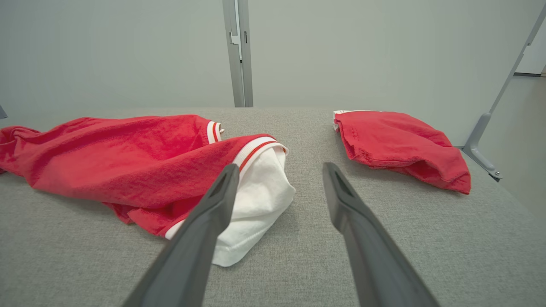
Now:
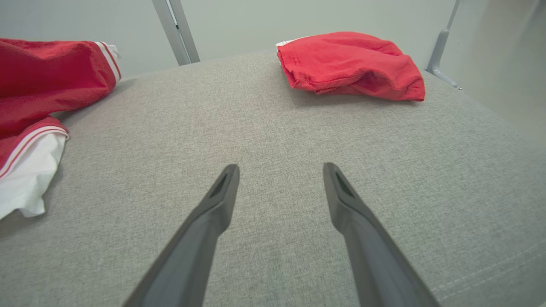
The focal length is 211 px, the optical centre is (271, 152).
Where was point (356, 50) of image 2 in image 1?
[410, 136]
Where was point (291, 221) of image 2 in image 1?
[340, 287]
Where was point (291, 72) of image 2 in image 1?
[352, 146]
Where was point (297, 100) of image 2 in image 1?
[350, 167]
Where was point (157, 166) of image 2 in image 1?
hidden
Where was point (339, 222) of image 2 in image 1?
on the gripper
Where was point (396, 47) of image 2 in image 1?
[446, 138]
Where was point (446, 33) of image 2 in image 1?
[488, 116]
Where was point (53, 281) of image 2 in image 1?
[124, 290]
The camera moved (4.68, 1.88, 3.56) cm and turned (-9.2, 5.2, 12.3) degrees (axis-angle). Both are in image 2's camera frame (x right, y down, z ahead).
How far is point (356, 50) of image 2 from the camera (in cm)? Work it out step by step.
In image 1: (410, 136)
Lens distortion: small
Corrected for the turn = (410, 136) rotated by (9.2, -5.2, -12.3) degrees = (379, 76)
Parallax in y = 76 - 50 = 26 px
Pixels from centre = 76 - 152 = -76 px
Depth = (focal length * move down - pixels from centre * move ahead) / parallax = (211 * 1.88 - (-76) * 3.56) / 26 = (396.68 - (-270.56)) / 26 = 667.24 / 26 = 25.7 cm
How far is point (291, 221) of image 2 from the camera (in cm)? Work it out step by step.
In image 1: (340, 287)
Lens distortion: small
Corrected for the turn = (340, 287) rotated by (9.2, -5.2, -12.3) degrees = (336, 227)
Parallax in x = 336 - 291 = 45 px
Pixels from centre = 336 - 271 = 65 px
Depth = (focal length * move right - pixels from centre * move ahead) / parallax = (211 * 4.68 - 65 * 3.56) / 45 = (987.48 - 231.4) / 45 = 756.08 / 45 = 16.8 cm
